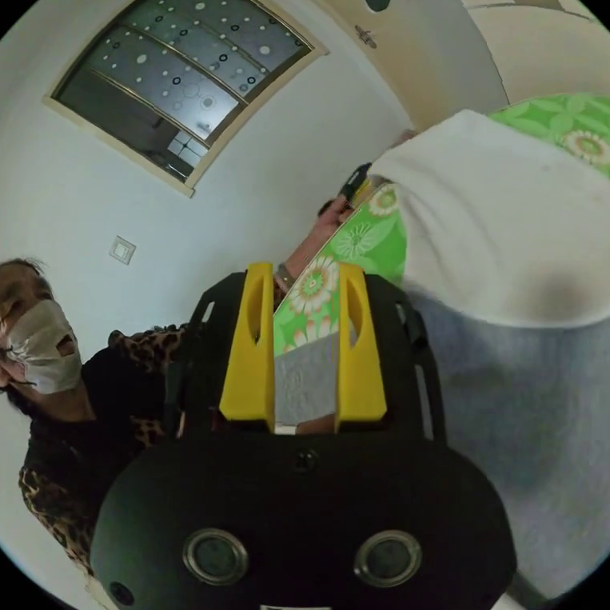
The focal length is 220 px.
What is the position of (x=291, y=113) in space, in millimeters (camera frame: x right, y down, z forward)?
(-100, -1310, 1197)

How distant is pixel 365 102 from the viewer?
1.23 m

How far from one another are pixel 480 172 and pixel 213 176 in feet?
5.33

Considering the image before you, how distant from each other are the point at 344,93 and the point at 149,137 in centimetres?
143.4

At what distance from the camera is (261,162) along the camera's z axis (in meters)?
1.35

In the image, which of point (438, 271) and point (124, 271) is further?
point (124, 271)

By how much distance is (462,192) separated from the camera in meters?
0.11

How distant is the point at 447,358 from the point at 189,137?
1.79m

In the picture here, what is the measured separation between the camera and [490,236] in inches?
3.72

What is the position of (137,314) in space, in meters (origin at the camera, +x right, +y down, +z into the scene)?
(-1.503, 0.103, 1.688)

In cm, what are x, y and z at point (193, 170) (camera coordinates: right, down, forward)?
(-77.2, -91.2, 125.9)

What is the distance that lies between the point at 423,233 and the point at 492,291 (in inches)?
2.25

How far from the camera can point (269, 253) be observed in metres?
1.77

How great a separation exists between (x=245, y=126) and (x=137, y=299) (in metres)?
1.61

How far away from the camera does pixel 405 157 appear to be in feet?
0.53

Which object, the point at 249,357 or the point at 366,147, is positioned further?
the point at 366,147

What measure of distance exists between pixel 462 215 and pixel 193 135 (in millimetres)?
1743

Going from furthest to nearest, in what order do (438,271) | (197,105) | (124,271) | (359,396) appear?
(124,271)
(197,105)
(438,271)
(359,396)

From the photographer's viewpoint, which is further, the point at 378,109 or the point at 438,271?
the point at 378,109

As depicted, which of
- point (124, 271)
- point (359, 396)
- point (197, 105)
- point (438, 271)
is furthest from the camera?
point (124, 271)

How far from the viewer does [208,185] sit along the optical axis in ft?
4.38

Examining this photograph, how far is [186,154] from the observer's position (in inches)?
47.67

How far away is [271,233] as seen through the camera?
5.502ft
